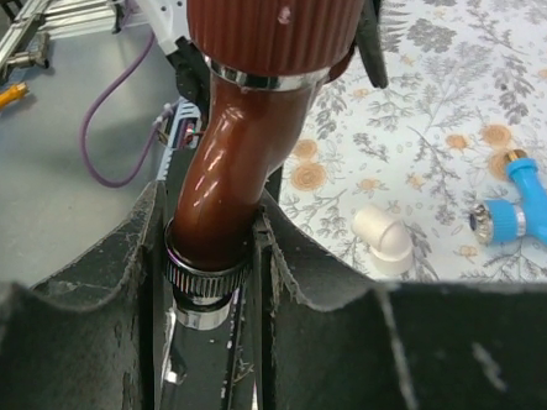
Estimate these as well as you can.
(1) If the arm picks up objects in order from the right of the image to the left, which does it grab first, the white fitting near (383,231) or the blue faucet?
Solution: The blue faucet.
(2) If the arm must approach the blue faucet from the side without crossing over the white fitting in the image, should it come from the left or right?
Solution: Right.
